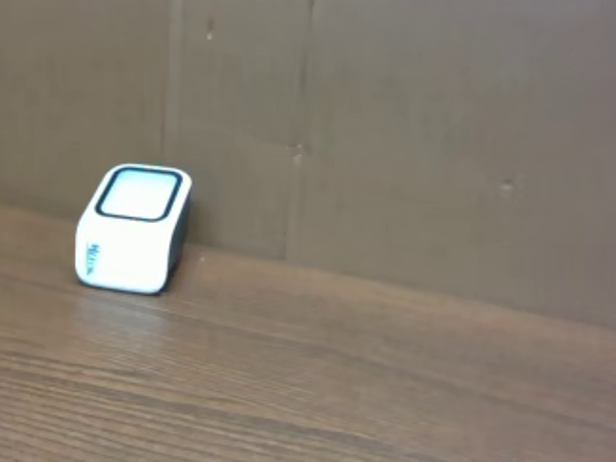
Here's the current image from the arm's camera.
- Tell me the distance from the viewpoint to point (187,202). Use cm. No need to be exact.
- ~58 centimetres
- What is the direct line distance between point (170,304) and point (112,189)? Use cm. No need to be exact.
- ~13 centimetres
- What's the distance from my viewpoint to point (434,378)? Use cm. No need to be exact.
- ~48 centimetres
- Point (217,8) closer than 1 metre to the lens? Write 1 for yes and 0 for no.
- 1
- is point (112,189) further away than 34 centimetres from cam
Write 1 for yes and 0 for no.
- 1
